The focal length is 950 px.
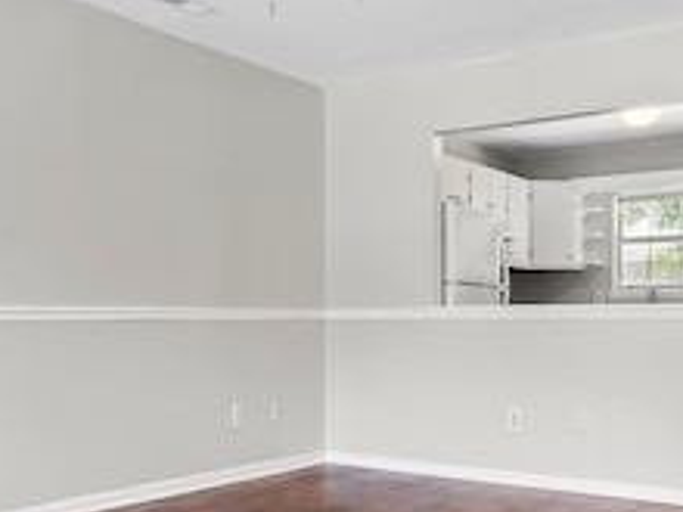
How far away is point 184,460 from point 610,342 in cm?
225

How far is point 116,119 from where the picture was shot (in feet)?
14.6

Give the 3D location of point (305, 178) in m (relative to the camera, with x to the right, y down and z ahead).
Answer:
(-0.24, -0.46, 5.82)

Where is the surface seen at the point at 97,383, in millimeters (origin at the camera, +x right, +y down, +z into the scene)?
(-1130, 588, 4244)

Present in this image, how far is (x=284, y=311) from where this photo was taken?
5538mm

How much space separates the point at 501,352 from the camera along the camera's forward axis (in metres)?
5.41

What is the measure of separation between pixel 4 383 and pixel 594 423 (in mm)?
3003

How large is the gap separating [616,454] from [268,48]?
2745mm

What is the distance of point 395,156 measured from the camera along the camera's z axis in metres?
5.78

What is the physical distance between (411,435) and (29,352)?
250cm

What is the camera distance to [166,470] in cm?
462

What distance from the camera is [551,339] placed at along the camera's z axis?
17.4 feet

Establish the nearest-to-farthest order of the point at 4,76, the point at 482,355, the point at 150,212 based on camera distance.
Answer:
the point at 4,76
the point at 150,212
the point at 482,355

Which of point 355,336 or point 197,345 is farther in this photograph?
point 355,336

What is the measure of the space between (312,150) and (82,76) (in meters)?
1.92

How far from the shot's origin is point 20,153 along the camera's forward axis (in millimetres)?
3903

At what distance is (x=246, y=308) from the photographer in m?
5.24

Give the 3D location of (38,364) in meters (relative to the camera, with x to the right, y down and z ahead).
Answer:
(-1.31, 0.47, 3.93)

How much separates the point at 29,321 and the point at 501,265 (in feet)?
12.4

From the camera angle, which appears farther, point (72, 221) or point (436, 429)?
point (436, 429)

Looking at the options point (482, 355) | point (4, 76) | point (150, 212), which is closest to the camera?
point (4, 76)

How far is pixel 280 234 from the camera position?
5563 millimetres

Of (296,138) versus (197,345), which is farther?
(296,138)
